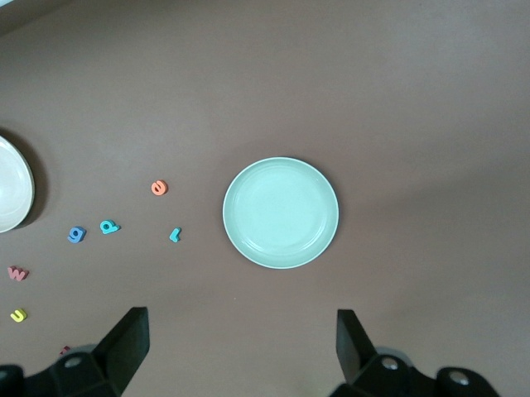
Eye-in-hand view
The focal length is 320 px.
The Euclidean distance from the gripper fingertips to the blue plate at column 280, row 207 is 41.1 cm.
